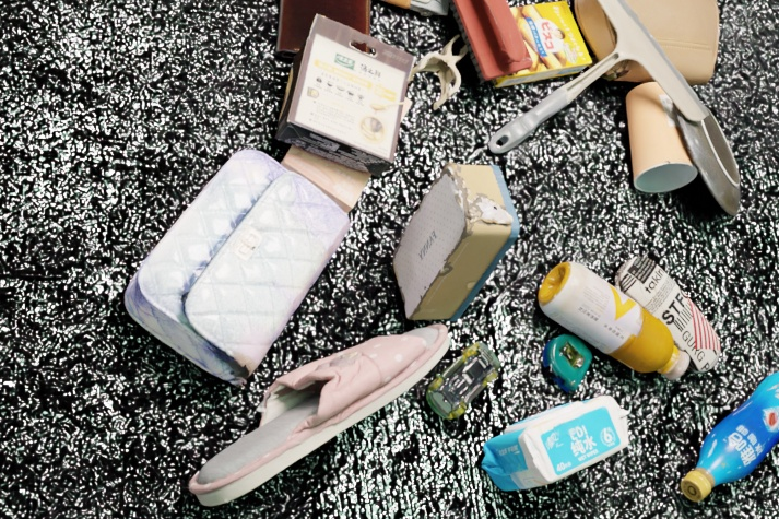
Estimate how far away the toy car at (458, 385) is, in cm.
101.4
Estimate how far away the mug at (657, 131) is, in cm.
125.0
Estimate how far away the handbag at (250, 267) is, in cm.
91.1
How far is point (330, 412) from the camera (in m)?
0.87
